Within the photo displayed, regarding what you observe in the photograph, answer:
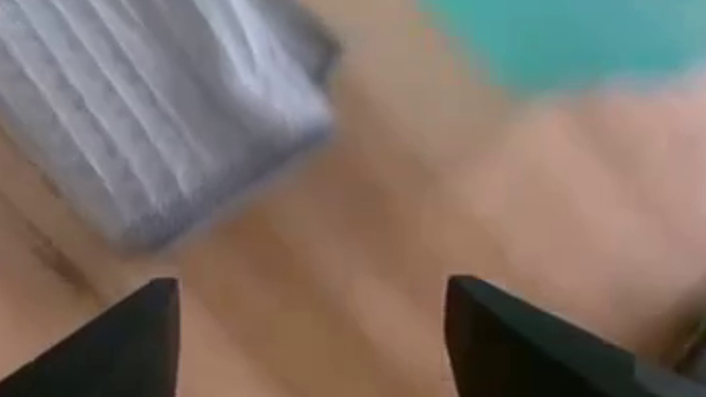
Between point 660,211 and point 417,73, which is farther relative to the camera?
point 660,211

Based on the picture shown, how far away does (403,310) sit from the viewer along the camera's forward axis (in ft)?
0.66

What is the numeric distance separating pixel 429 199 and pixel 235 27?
79 millimetres

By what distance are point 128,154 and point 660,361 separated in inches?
7.31

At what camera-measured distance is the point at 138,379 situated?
0.08m

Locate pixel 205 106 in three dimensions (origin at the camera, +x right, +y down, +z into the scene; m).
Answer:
(-0.043, -0.027, 0.185)

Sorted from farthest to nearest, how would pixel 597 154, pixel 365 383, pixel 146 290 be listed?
1. pixel 597 154
2. pixel 365 383
3. pixel 146 290

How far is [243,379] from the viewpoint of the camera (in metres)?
0.18

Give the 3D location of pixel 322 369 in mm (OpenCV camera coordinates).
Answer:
(-9, 49, 190)

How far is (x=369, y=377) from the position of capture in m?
0.20

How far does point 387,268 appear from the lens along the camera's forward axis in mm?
201

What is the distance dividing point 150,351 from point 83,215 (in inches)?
3.94

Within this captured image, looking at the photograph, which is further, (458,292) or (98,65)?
(98,65)

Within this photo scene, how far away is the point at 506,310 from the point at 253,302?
10.3 centimetres

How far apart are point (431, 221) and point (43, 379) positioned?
0.507 feet

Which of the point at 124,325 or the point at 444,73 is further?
the point at 444,73

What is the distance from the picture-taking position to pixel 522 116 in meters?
0.23

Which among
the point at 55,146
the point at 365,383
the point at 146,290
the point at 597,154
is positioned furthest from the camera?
the point at 597,154

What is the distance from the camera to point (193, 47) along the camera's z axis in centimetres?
18.6

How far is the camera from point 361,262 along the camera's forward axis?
7.79 inches

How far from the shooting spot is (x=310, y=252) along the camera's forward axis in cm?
19.2

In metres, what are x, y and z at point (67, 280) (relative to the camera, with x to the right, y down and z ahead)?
(-0.075, 0.022, 0.165)

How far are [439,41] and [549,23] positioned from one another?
0.141ft
